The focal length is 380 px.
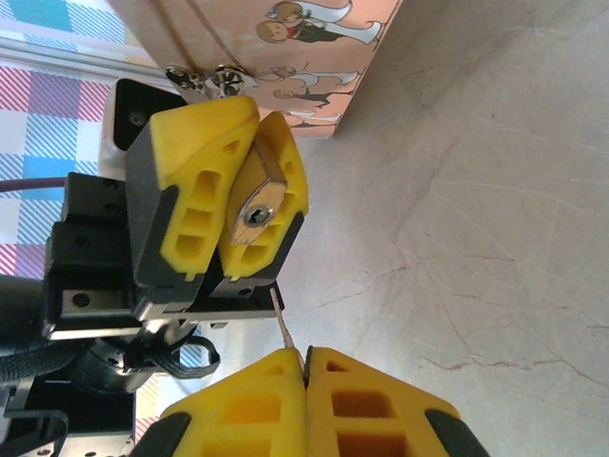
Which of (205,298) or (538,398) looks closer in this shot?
(538,398)

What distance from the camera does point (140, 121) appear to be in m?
0.191

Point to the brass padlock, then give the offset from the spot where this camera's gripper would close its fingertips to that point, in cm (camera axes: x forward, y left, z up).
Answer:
(255,217), offset (3.3, 1.6, 3.9)

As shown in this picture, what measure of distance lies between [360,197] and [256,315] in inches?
4.12

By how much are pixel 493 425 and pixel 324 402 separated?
0.377 ft

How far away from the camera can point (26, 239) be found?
0.713 meters

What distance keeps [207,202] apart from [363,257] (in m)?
0.129

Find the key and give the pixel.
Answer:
[283, 328]

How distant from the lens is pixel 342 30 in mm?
124

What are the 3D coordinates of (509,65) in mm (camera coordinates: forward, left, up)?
(144, -81, 64)

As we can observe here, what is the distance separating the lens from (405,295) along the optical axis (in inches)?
7.64

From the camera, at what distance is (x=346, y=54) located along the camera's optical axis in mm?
139

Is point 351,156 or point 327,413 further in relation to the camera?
point 351,156

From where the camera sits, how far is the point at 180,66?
14.1cm

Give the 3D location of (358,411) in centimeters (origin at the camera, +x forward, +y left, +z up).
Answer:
(7.3, -1.1, -3.6)

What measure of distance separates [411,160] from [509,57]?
0.063 metres

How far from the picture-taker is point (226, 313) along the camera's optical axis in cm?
16.4

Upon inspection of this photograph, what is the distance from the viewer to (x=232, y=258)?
0.143 metres
